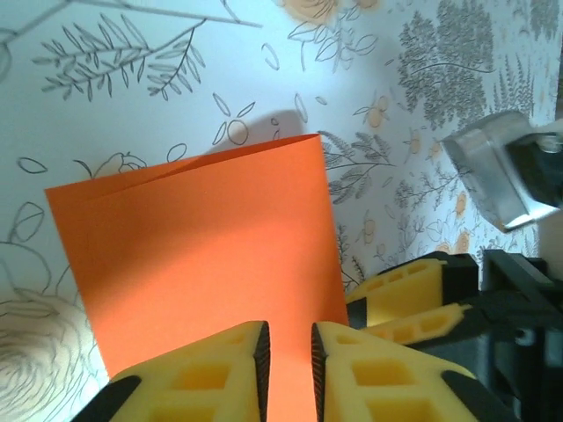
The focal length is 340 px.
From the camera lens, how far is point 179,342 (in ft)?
0.39

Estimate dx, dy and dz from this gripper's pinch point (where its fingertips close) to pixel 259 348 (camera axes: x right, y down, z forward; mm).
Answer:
(-7, -4, -19)

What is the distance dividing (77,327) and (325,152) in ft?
0.39

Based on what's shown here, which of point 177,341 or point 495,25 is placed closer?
point 177,341

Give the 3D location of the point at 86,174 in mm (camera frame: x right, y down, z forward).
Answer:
(-56, -10, 96)

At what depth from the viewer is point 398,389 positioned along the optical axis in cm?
5.8

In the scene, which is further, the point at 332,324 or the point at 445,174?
the point at 445,174

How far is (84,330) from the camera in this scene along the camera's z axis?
0.10 m

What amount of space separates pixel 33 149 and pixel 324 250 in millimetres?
109

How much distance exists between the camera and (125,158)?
0.10 m

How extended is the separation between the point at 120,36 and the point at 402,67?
0.16 meters

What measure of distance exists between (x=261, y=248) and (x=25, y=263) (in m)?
0.07

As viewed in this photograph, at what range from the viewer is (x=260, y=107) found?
134 mm

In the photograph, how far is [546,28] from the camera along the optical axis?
388 mm

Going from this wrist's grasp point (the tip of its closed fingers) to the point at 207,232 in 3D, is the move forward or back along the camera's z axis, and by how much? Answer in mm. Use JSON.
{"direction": "forward", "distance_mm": 27}

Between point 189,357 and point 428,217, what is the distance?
0.21m

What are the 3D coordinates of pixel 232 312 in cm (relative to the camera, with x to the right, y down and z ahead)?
(-2.0, 3.8, 13.0)

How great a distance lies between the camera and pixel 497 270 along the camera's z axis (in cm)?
14.9

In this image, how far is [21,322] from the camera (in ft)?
0.29

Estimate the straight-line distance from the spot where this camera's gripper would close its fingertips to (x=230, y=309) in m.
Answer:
0.04

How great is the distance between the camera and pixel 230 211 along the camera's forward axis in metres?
0.12

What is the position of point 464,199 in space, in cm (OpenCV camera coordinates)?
(14.9, -1.0, 28.1)

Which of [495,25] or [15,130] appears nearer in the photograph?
[15,130]

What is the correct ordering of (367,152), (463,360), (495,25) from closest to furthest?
(463,360) < (367,152) < (495,25)

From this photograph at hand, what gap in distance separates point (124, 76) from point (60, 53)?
0.02 metres

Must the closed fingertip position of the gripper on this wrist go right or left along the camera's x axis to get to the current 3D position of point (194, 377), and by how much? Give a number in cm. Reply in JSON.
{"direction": "left", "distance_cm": 2.1}

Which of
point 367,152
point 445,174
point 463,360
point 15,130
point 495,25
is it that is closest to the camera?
point 15,130
